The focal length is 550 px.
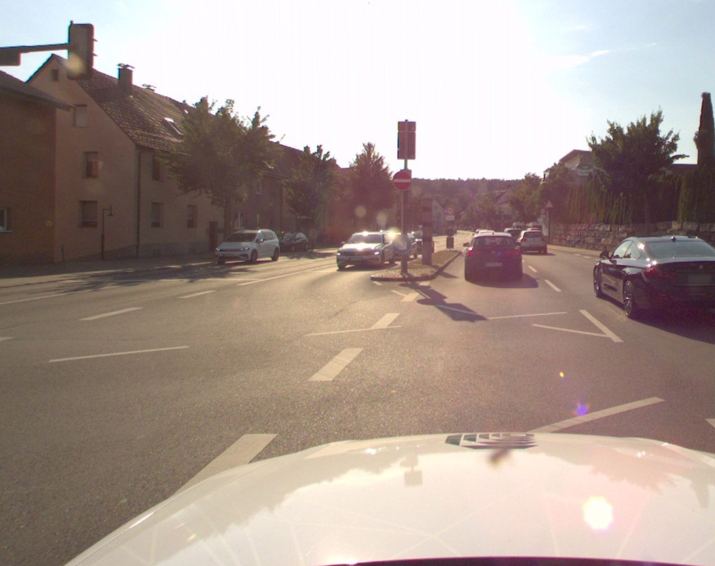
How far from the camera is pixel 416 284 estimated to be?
1529cm

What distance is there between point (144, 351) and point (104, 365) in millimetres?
808

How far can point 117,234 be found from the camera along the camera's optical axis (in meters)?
32.6

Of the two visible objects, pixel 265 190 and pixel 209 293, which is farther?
pixel 265 190

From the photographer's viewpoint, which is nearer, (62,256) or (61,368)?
(61,368)

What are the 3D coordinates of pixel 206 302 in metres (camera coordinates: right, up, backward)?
(-3.05, -0.37, -13.01)

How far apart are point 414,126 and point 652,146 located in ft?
52.2

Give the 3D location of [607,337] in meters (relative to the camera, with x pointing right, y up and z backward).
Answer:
(3.49, -0.77, -7.14)

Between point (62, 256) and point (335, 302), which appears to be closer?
point (335, 302)

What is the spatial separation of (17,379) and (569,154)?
236ft

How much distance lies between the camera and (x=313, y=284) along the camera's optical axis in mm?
16624

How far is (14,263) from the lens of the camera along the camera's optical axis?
26.2 m

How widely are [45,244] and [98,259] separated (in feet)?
17.8

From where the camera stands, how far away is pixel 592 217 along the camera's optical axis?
37.5 metres

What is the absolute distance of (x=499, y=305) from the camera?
420 inches

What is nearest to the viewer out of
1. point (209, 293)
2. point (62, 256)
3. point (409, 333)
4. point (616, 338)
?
point (616, 338)

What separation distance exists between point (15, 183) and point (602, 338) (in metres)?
25.8

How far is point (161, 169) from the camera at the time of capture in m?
34.3

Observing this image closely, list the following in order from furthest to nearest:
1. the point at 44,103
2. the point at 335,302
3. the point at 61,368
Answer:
the point at 44,103
the point at 335,302
the point at 61,368

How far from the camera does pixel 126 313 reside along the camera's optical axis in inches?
463

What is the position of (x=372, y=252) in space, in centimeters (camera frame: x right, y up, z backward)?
(76, 124, -2215)

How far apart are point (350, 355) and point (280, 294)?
723 cm

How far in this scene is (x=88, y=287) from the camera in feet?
58.8
